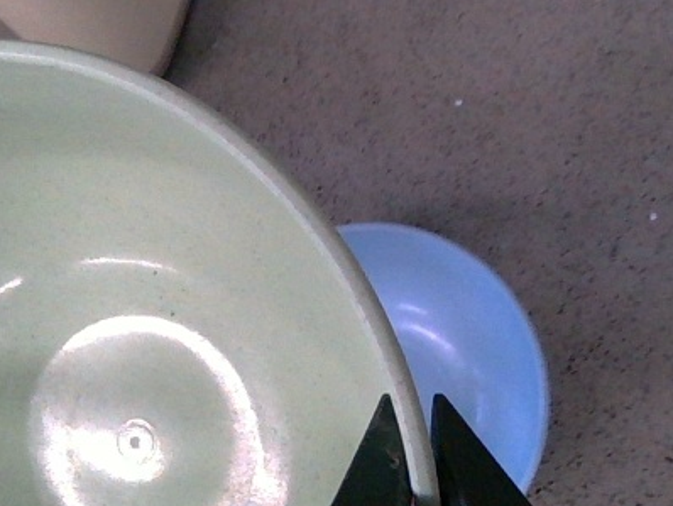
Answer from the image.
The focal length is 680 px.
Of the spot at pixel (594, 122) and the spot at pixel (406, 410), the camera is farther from the spot at pixel (594, 122).
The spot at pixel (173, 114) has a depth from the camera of 3.3 inches.
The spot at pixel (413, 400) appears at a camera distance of 3.4 inches.
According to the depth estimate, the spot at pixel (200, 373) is 5.5 inches from the camera.
